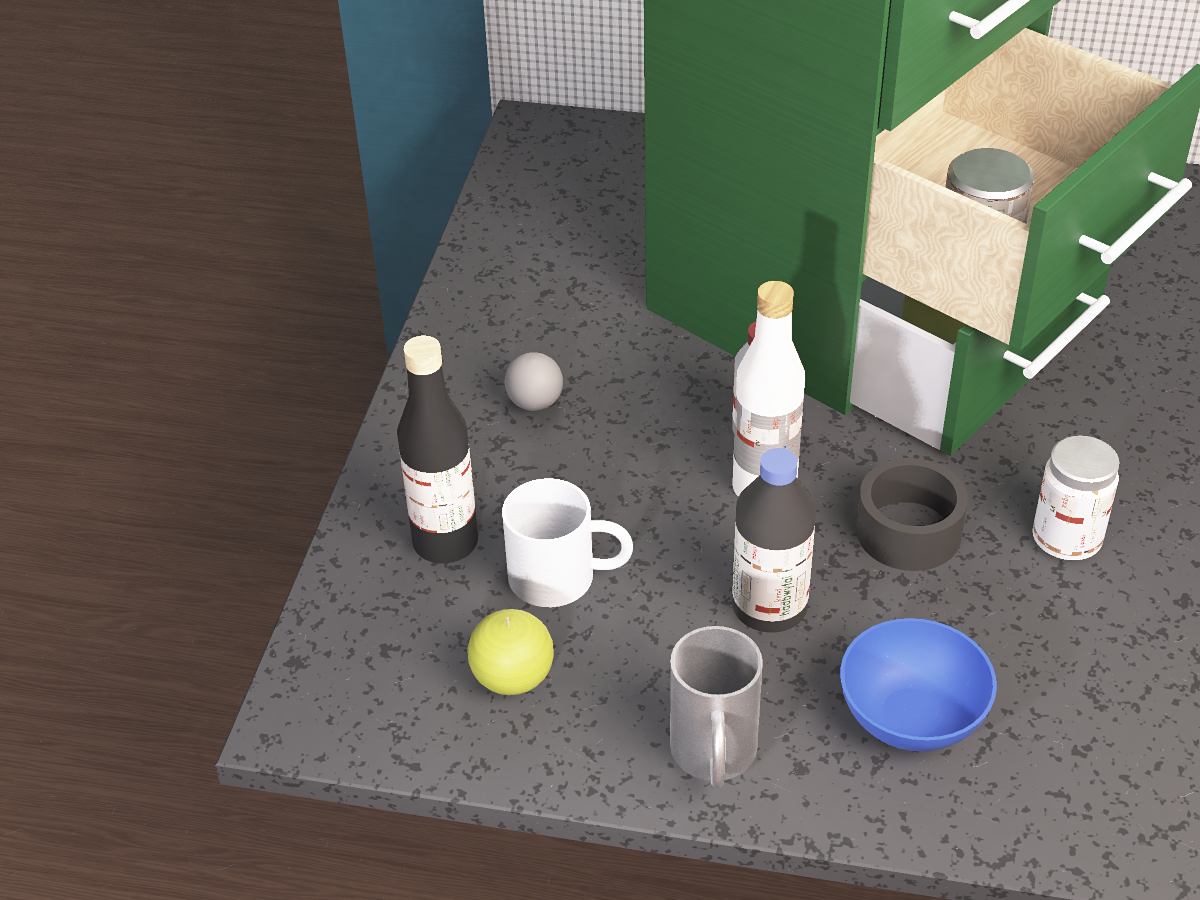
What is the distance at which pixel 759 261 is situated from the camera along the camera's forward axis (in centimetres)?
170.7

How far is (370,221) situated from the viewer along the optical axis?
2.681 m

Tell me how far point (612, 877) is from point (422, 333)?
85.7 centimetres

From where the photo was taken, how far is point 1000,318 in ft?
5.095

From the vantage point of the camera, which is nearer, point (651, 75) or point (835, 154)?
point (835, 154)

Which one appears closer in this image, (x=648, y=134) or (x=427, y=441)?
(x=427, y=441)

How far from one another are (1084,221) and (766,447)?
0.335 metres

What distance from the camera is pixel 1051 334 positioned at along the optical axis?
5.749 ft

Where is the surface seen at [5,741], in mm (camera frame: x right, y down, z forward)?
(-832, 408, 2519)

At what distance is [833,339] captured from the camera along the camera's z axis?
1697 millimetres

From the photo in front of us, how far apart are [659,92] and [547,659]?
54.7cm

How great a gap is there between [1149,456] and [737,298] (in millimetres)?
418

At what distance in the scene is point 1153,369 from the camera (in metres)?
1.783

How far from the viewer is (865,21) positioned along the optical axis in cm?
145.7

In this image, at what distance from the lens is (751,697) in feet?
4.550

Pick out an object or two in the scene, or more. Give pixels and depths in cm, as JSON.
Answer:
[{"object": "mug", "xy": [557, 559], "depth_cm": 153.8}, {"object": "bowl", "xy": [917, 683], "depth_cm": 150.3}]

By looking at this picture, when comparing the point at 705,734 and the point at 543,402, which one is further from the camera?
the point at 543,402

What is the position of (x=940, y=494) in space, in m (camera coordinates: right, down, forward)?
(0.309, 0.040, 1.634)
